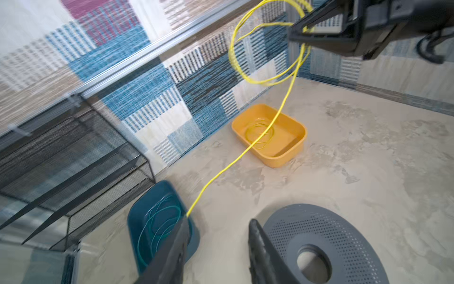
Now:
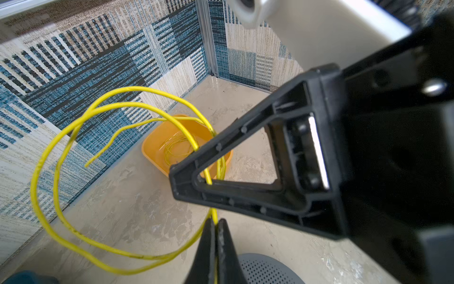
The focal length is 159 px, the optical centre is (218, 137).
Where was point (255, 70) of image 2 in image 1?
[340, 68]
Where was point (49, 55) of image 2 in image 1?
[191, 60]
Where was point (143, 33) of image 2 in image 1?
[242, 42]
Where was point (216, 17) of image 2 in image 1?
hidden
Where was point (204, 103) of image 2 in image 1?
[282, 98]
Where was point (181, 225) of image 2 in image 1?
[255, 183]
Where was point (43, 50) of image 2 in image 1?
[189, 57]
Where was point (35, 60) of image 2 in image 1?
[185, 63]
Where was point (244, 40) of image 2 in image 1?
hidden
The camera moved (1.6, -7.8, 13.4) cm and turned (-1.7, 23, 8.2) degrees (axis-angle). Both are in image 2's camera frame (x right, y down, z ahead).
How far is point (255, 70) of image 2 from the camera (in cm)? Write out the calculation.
Match in image 1: (340, 68)
Lens distortion: small, but non-square pixels can throw off triangulation
Depth ≈ 63.9 cm
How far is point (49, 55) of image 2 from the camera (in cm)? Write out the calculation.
Match in image 1: (191, 60)
Lens distortion: small, but non-square pixels can throw off triangulation
Depth ≈ 33.7 cm
